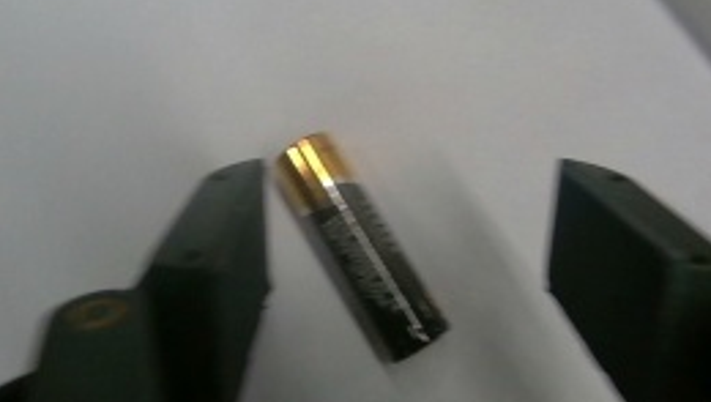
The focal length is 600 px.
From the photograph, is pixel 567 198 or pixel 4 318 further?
pixel 4 318

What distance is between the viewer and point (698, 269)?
2.67 inches

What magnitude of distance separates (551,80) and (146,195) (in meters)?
0.098

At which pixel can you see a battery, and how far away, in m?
(362, 247), 0.119 m

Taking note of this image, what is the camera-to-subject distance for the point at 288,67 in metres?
0.141

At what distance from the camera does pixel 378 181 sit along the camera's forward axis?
5.30 inches

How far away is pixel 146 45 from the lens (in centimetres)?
14.4

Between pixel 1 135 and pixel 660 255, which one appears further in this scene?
pixel 1 135

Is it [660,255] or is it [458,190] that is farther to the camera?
[458,190]

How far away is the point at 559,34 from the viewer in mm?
139

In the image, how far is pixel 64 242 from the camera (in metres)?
0.136

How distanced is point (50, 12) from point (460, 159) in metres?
0.109

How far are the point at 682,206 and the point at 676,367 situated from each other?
6.9cm

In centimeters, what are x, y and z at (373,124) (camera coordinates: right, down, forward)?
(0.4, -1.8, 13.7)

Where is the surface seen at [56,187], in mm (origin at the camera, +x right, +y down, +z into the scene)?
(-70, -3, 138)

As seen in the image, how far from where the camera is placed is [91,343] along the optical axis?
63mm

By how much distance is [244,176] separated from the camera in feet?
0.309

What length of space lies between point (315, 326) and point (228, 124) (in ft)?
0.167
